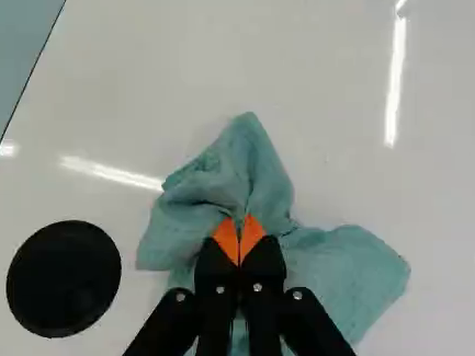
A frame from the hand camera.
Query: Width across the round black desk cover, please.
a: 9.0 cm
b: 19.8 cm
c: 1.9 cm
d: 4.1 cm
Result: a
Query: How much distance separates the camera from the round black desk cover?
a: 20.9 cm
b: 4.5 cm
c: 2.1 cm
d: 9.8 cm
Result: a
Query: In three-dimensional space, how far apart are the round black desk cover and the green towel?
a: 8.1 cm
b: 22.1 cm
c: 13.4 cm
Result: b
